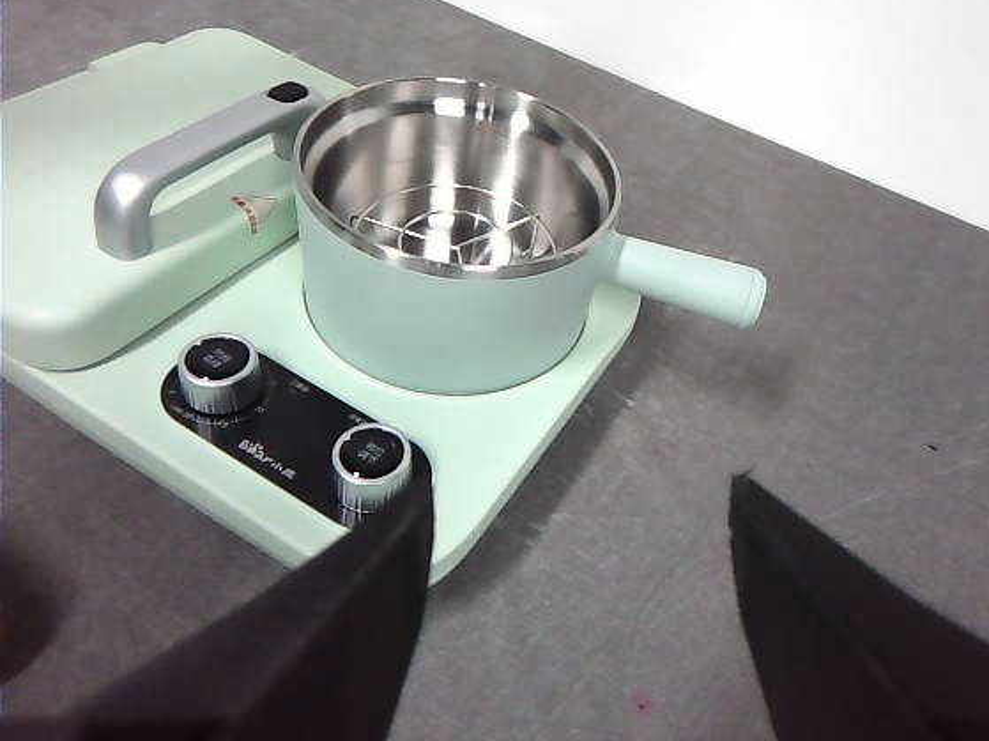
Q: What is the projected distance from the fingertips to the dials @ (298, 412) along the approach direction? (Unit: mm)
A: 221 mm
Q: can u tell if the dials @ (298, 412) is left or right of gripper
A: left
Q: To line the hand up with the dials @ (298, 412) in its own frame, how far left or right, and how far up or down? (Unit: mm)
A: left: 129 mm, down: 102 mm
